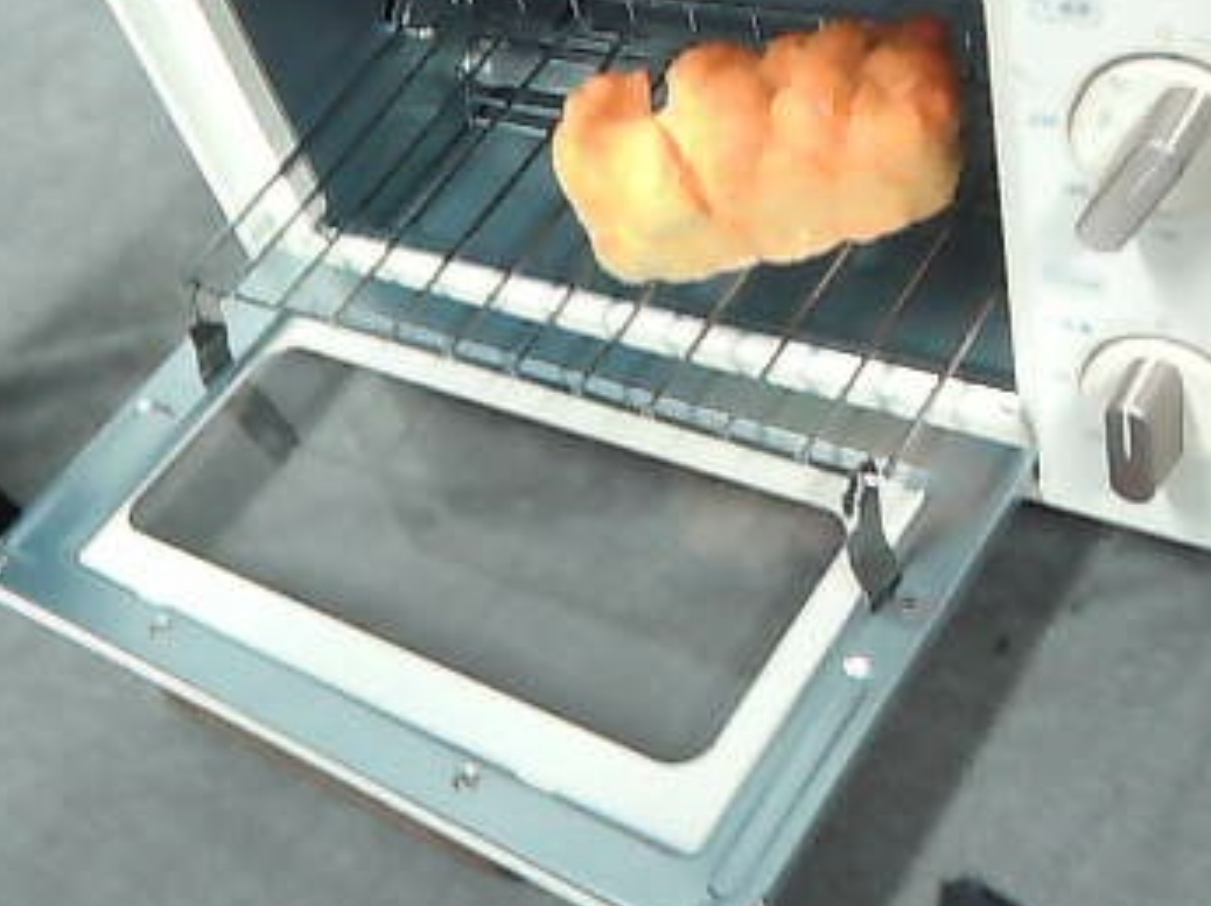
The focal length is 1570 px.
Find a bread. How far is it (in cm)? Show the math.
Position in the image: (813, 145)
Edges: (561, 187), (957, 113)
Apparent size = √((957 - 561)² + (187 - 113)²) = 403 px
Physical size ≈ 10.3 cm
Depth = focal length · physical size / apparent size = 1570 · 10.3 / 403 = 40.1 cm
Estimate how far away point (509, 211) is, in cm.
54.9
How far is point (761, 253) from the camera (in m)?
0.429
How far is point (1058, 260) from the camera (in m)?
0.349
